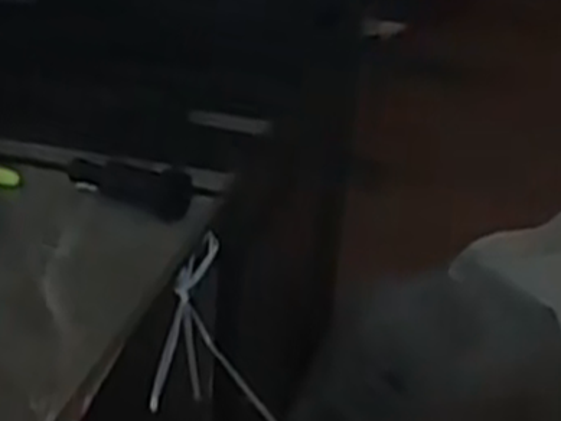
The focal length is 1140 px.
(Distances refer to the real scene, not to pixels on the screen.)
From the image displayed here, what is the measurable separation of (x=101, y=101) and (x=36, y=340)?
329mm

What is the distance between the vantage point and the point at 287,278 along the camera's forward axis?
1109 mm

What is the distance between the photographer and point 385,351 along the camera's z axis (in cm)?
116.7

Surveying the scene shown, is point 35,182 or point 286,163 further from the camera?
point 286,163

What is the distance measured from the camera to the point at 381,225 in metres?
1.30

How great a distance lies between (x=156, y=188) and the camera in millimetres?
583

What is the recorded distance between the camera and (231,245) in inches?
41.61

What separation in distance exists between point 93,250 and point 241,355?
2.104 ft

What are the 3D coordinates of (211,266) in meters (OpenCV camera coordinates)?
(-0.053, 0.043, 0.877)

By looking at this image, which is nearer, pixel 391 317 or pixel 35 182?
pixel 35 182

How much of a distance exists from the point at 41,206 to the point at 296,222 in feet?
1.67

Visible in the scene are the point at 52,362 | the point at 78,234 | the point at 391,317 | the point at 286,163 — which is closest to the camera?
the point at 52,362

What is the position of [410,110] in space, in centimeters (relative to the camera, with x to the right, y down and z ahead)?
(12.5, -9.7, 113.1)

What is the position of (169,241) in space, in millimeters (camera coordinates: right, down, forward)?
(-55, 15, 559)

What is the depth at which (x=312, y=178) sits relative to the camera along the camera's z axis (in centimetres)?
104.5

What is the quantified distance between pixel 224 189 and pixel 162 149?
227 millimetres

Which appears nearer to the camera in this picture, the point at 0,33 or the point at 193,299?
the point at 0,33

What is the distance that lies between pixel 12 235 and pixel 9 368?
0.11 meters

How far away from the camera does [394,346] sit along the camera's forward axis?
3.816ft

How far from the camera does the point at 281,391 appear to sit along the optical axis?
1188mm

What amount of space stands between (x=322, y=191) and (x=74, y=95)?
1.193 feet

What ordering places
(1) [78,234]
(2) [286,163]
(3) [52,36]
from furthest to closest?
(2) [286,163] > (3) [52,36] > (1) [78,234]

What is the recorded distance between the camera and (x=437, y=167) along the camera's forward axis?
1.31 metres
